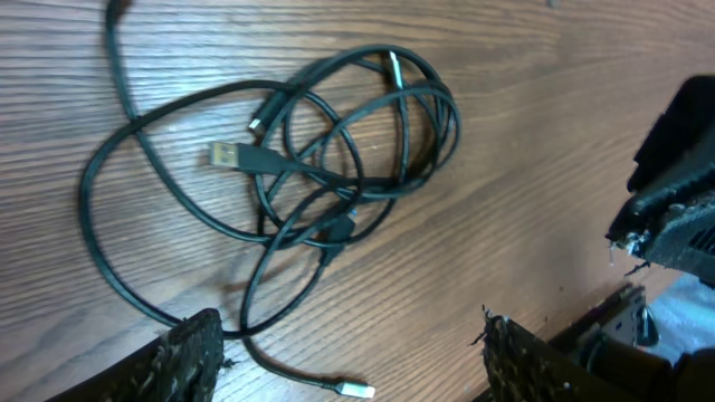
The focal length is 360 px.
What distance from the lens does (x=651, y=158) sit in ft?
0.613

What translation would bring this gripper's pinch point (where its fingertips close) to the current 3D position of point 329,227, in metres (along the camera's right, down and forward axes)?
(-0.018, -0.017, 0.137)

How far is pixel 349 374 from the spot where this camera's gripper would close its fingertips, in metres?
0.193

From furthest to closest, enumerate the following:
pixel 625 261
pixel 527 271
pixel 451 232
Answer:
pixel 625 261 > pixel 527 271 > pixel 451 232

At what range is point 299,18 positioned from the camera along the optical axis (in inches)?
8.68

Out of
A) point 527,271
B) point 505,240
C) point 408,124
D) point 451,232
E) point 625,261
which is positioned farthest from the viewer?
point 625,261

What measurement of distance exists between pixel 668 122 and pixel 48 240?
0.987 feet

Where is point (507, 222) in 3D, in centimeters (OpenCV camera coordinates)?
(14.1, 2.0, 34.3)

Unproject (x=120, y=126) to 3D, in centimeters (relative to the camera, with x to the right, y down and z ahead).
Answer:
(-11.8, -3.7, 17.9)

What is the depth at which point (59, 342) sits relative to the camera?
174mm

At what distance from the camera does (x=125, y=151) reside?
0.593ft

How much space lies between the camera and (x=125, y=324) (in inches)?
7.39

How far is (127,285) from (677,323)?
3.560ft

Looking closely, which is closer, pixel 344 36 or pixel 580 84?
pixel 344 36

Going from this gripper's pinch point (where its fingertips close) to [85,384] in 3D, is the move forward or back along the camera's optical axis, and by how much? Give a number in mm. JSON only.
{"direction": "back", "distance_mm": 37}

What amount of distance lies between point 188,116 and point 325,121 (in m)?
0.082

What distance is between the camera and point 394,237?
0.275m

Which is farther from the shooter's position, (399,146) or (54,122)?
(399,146)

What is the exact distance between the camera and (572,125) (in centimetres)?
38.4

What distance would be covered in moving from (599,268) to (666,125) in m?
0.328

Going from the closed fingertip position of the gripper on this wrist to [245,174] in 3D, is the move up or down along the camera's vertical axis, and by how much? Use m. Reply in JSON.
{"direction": "up", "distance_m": 0.049}

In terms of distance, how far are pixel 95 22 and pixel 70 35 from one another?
0.040ft

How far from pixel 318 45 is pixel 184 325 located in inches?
7.69

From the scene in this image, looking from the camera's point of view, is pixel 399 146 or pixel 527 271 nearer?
pixel 399 146

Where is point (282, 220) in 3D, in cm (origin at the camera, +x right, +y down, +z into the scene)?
(-4.7, 1.2, 22.5)

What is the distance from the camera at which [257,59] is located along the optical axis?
8.26 inches

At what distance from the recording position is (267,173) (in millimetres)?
198
